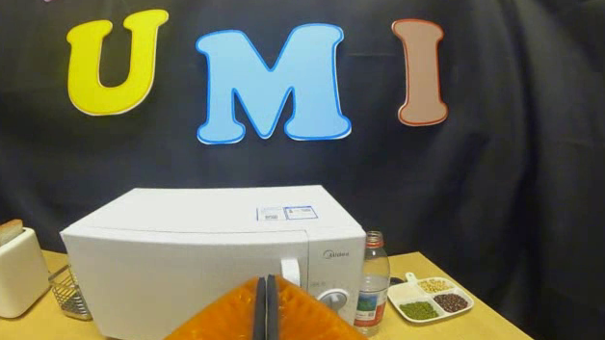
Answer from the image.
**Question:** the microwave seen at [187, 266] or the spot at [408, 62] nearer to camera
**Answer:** The microwave seen at [187, 266], by the look of it.

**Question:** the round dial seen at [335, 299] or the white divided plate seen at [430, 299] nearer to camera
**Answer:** The round dial, by the look of it.

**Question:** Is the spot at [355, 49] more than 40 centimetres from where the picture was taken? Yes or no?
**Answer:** yes

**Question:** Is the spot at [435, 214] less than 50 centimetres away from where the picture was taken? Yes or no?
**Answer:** no

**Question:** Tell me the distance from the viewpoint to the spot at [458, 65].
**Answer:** It's about 71 centimetres away.

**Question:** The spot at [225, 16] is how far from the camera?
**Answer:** That's 66 centimetres.

